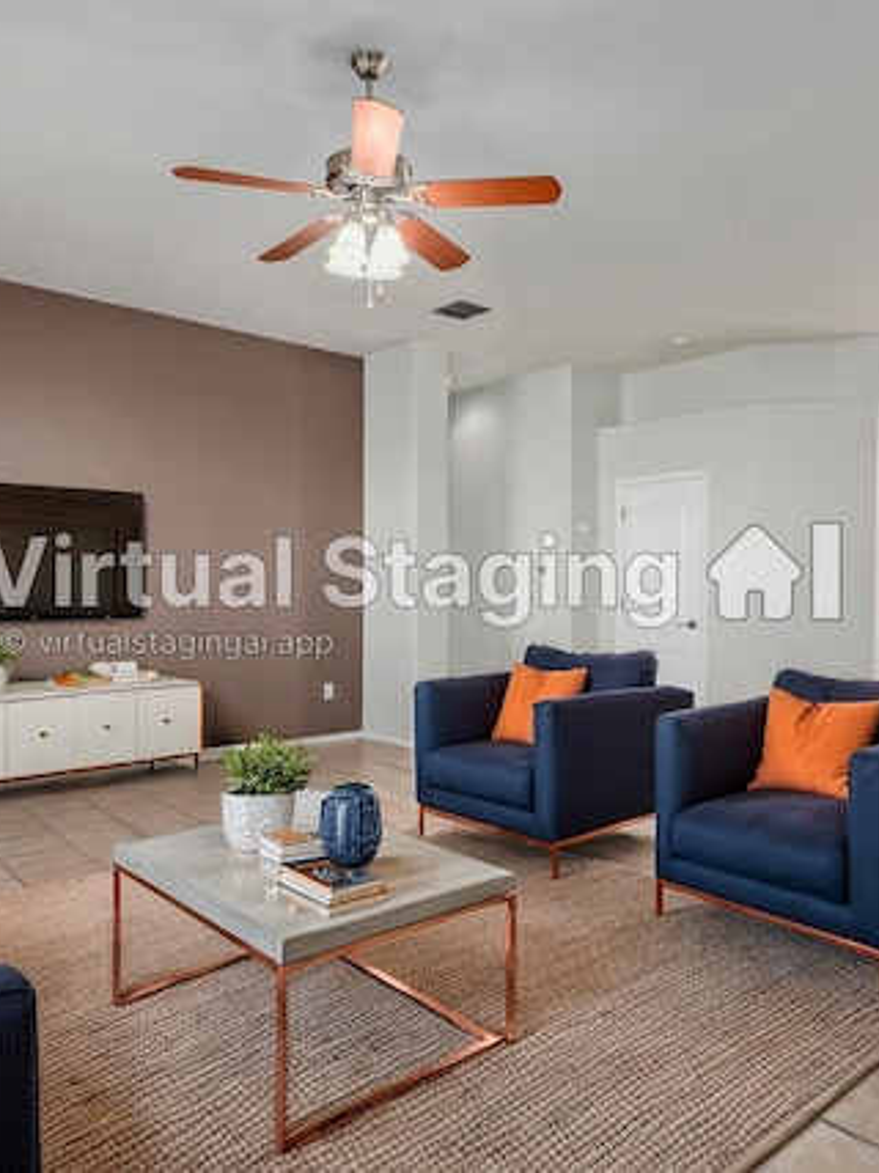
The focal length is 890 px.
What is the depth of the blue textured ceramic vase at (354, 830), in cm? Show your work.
Opposite edges: (350, 782), (350, 869)
True size ≈ 21.3 cm
Size in the image = 869 - 782 = 87 px
Depth = focal length · true size / size in the image = 890 · 21.3 / 87 = 217.9 cm
